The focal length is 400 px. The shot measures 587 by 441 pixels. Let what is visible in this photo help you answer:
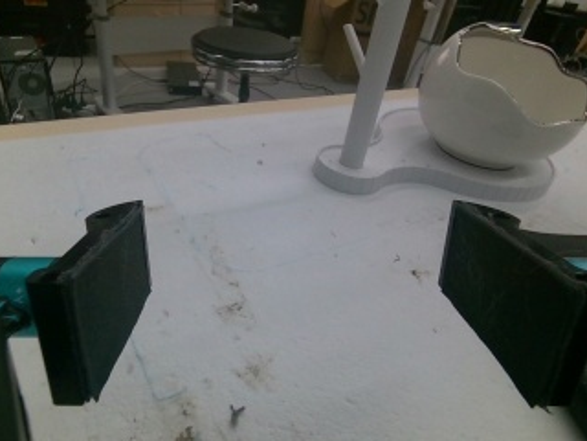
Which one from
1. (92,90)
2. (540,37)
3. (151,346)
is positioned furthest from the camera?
(540,37)

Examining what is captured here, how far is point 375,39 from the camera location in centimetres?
27.9

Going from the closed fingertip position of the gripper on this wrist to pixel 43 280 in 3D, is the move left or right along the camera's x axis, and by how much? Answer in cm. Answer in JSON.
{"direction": "left", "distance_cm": 4.1}

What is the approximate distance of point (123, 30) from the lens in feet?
5.182

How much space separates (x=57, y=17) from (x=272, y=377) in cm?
264.5

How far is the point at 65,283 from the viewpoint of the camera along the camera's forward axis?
0.062 m

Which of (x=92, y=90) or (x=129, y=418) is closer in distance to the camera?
(x=129, y=418)

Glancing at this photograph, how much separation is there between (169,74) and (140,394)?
229.7cm

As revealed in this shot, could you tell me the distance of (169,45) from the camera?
173.2cm

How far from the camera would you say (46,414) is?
14.8cm

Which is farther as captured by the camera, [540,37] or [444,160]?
[540,37]

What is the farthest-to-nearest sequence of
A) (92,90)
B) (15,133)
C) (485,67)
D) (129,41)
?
(92,90) → (129,41) → (485,67) → (15,133)

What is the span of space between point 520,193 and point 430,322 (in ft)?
0.621

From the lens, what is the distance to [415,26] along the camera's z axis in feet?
7.903

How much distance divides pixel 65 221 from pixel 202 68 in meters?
2.253

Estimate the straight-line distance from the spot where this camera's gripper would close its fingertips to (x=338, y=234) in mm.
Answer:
166

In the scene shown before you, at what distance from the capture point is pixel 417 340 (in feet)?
0.702

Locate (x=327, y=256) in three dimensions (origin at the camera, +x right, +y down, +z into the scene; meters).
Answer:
(0.021, 0.023, 0.256)

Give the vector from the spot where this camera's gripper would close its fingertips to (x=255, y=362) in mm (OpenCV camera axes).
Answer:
(-18, 59, 71)

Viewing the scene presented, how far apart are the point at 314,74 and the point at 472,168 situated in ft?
8.599

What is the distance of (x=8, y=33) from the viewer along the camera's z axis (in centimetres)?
210.1

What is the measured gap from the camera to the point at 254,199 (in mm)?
293

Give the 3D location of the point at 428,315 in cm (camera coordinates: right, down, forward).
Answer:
(7.5, 5.3, 23.1)

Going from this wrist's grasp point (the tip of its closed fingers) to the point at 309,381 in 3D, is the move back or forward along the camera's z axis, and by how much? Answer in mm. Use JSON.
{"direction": "forward", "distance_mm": 69}

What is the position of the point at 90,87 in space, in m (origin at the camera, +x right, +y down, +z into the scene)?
(-0.951, -0.624, 1.788)

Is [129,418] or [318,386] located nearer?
[129,418]

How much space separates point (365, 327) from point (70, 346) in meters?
0.173
